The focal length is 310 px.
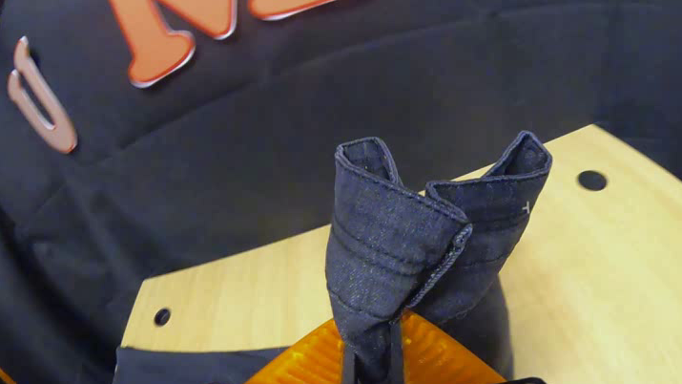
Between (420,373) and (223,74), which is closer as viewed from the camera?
(420,373)

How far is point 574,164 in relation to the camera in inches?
17.46

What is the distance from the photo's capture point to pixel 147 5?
270 millimetres

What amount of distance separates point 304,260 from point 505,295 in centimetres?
33.7

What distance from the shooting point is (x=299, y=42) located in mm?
342

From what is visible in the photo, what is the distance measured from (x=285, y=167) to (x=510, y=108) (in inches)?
15.30

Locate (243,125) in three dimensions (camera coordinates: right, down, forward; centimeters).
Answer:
(-14.3, -10.8, 42.0)

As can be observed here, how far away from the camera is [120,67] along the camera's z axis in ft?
1.080

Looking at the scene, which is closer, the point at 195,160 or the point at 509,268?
the point at 509,268

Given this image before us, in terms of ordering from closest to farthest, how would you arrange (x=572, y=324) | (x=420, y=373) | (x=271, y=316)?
(x=420, y=373) → (x=572, y=324) → (x=271, y=316)

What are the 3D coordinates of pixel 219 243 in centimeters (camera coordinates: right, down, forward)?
(-25.4, 12.1, 59.6)

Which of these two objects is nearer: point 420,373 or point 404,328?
point 420,373

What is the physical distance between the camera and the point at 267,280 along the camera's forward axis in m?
0.519

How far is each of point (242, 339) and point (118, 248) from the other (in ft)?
1.520

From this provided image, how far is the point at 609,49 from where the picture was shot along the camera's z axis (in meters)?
0.341

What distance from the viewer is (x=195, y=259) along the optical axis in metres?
0.632

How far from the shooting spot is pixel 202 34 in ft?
1.039

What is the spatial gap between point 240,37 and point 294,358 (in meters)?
0.386

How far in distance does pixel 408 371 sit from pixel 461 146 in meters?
0.461

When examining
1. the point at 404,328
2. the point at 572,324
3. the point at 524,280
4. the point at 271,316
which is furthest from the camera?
the point at 271,316

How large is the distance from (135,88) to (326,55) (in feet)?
0.954

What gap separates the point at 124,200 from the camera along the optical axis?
513mm

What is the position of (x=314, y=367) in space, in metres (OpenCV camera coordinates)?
(-0.011, 0.071, 0.093)
